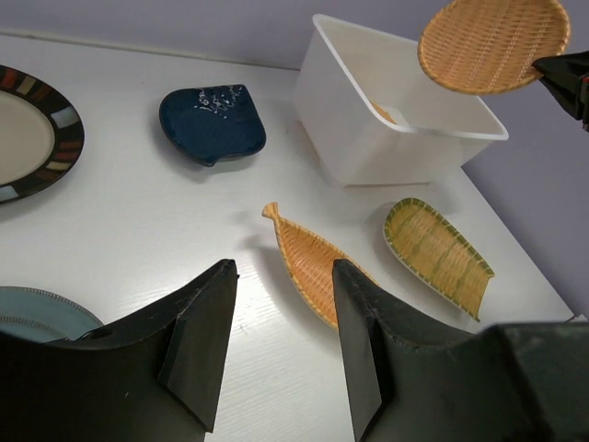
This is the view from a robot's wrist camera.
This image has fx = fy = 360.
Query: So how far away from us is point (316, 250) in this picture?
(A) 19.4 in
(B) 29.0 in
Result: A
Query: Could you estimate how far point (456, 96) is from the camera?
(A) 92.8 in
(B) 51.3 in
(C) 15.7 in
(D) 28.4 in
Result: D
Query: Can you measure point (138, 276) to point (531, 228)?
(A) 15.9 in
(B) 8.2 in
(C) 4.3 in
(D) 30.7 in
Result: D
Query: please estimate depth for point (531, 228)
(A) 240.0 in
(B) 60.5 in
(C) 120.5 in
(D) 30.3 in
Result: D
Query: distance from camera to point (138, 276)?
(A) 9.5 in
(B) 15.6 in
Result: B
